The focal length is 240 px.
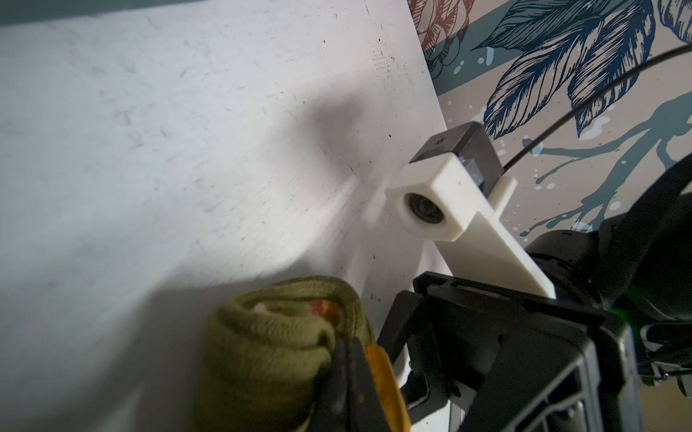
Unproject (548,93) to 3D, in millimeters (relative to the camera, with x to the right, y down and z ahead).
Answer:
(373, -200, 441)

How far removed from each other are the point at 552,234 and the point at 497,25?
419 millimetres

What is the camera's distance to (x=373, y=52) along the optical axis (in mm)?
238

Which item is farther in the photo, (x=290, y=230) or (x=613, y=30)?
(x=613, y=30)

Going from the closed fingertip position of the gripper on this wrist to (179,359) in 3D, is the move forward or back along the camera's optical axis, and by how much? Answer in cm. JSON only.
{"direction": "back", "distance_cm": 2.3}

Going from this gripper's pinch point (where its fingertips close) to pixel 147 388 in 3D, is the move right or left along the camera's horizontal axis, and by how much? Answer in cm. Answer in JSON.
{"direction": "left", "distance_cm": 5.2}

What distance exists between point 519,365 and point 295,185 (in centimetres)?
11.1

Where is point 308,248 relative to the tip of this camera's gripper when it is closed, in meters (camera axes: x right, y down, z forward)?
(-0.016, -0.034, 0.021)

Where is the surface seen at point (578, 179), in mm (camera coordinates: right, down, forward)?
(464, -59, 479)

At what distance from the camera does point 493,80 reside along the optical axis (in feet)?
1.527

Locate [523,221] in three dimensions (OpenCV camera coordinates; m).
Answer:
(0.415, 0.023, 0.561)

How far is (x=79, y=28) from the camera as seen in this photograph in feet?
0.208

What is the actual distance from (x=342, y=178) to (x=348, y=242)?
0.036m

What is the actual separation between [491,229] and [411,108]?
0.799ft

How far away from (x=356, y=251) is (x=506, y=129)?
1.656 ft

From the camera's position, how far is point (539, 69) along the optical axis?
431 mm

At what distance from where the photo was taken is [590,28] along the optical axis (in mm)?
384

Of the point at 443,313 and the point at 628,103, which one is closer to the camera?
the point at 443,313

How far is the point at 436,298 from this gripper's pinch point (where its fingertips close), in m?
0.069

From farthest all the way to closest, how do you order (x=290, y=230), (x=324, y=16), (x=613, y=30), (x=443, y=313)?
(x=613, y=30) → (x=324, y=16) → (x=443, y=313) → (x=290, y=230)

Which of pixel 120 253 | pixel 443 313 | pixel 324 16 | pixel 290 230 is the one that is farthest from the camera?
pixel 324 16

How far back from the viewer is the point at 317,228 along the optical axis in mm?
123

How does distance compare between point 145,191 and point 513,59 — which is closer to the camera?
point 145,191

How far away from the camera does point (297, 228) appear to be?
0.112m

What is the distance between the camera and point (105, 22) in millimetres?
68

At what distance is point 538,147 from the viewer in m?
0.484

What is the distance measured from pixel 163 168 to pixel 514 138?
0.597 metres
